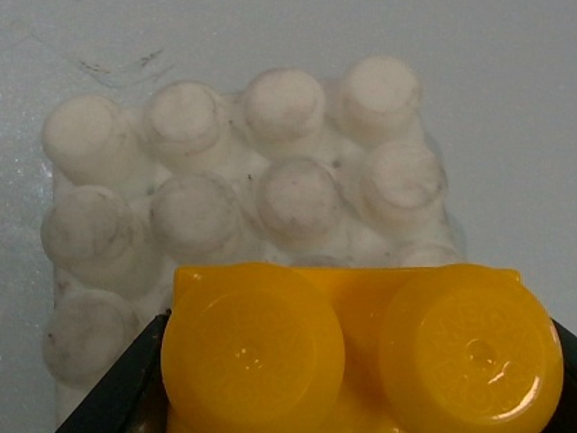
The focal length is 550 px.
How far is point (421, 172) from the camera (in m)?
0.147
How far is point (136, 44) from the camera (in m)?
0.209
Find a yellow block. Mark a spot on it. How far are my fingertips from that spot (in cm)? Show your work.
Where the fingertips would meet: pixel (325, 308), depth ≈ 10.2 cm
Yellow block: pixel (425, 360), depth ≈ 7.3 cm
Ahead = object depth - fingertip depth = 7.3 - 10.2 = -2.9 cm
Right of the fingertips ≈ 1.1 cm
Down from the fingertips ≈ 0.1 cm
Straight-line distance = √(ahead² + right² + down²) = √((-2.9)² + 1.1² + 0.1²) = 3.1 cm
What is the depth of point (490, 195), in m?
0.188
